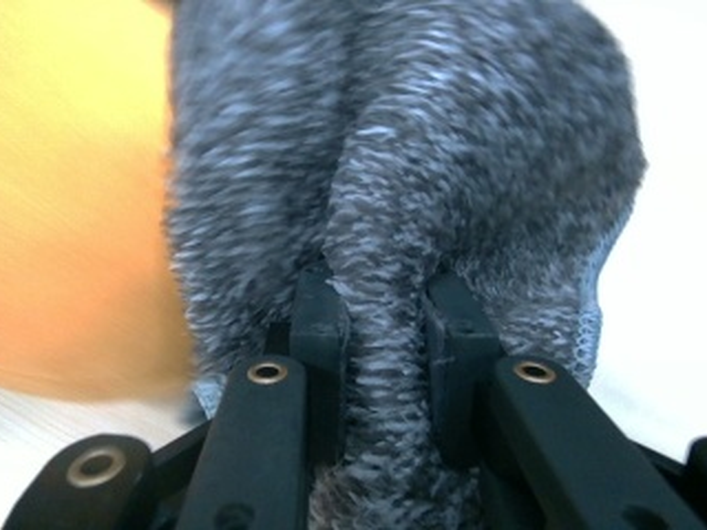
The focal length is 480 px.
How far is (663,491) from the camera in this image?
0.05m

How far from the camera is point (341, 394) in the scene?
0.255 ft

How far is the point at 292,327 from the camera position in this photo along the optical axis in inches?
3.00

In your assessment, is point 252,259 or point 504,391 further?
point 252,259

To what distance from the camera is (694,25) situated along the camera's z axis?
0.858ft

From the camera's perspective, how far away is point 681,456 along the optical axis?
164mm

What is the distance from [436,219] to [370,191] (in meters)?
0.01

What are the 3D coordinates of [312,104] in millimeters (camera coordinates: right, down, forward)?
(-8, -30, 89)

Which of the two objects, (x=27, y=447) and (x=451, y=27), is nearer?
(x=451, y=27)

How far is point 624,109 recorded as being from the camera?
0.10m

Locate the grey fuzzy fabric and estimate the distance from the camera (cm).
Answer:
(416, 142), 8.6 cm

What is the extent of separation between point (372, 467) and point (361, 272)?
0.03 meters

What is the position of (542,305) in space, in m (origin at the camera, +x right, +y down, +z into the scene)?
(0.042, 0.009, 0.109)

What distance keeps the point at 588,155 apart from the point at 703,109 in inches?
7.51

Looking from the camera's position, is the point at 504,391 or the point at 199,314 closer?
the point at 504,391

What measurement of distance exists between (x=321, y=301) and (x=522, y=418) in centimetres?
3.7

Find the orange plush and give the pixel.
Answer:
[5, 188]

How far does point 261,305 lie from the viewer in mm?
96

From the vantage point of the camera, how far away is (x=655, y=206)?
0.687 ft
